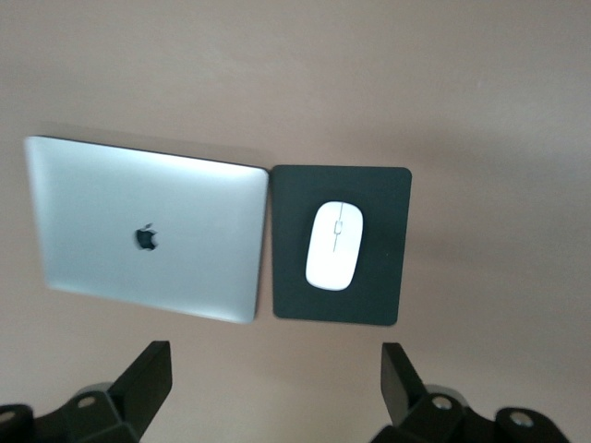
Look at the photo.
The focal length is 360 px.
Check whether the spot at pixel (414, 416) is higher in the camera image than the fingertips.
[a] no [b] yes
[a]
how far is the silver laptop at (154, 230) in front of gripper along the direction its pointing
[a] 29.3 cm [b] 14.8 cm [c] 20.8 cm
[a]
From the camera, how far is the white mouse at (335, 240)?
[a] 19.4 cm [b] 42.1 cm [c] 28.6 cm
[b]
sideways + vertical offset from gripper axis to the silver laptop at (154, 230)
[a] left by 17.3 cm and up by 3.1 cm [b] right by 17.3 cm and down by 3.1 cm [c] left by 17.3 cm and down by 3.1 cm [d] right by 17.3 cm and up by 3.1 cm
[a]
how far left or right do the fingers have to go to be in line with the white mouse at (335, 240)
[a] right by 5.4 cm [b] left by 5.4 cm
[a]
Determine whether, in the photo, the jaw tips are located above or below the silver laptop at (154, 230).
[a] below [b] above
[a]
